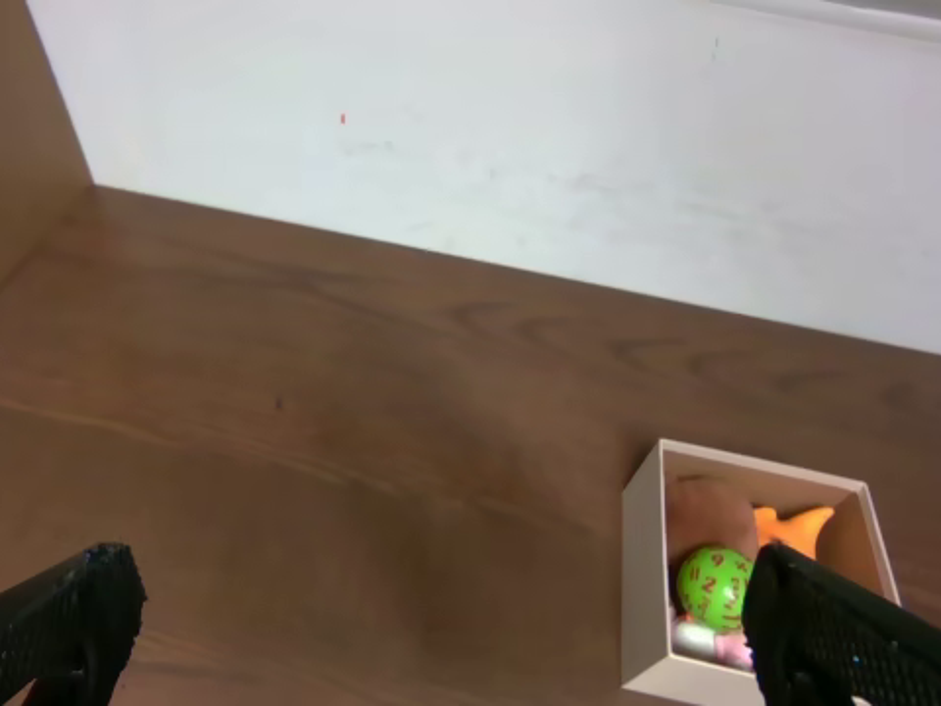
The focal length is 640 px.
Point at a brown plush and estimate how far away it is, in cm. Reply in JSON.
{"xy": [708, 506], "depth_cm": 54.7}
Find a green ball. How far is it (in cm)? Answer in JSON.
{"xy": [712, 579], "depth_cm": 48.7}
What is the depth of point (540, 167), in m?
0.714
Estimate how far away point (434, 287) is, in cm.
80.3
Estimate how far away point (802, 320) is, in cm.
81.5
